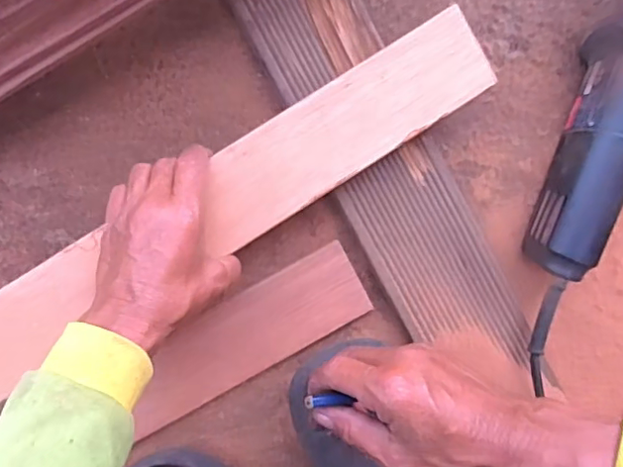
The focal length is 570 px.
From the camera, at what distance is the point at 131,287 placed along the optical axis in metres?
0.331

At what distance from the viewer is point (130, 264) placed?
0.336 metres

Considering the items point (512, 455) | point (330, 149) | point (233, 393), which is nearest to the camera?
point (512, 455)

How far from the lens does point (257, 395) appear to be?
469 millimetres

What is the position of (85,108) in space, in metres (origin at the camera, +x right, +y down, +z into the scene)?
(-0.178, -0.098, 0.438)

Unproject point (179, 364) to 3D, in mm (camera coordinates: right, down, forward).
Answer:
(-106, 106, 447)

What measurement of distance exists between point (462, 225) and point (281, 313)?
0.530 ft

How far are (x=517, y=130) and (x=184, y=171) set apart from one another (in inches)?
11.56

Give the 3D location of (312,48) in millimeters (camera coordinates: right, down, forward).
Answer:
(0, -143, 455)

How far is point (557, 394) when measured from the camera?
49.3 cm

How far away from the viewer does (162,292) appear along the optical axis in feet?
1.099

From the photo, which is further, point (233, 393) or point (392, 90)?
point (233, 393)

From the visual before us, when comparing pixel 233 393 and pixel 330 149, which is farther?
pixel 233 393

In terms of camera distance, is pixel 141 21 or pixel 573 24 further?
pixel 573 24

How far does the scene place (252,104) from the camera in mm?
460

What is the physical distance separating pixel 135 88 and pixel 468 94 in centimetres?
25.3

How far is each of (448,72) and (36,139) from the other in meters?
0.314

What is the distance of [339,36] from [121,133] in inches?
7.34

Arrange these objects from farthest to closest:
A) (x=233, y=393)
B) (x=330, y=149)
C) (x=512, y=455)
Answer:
(x=233, y=393)
(x=330, y=149)
(x=512, y=455)

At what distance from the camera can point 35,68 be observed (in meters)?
0.366

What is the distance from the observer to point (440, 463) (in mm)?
310

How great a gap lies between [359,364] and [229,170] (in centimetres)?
16.2

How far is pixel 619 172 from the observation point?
465mm
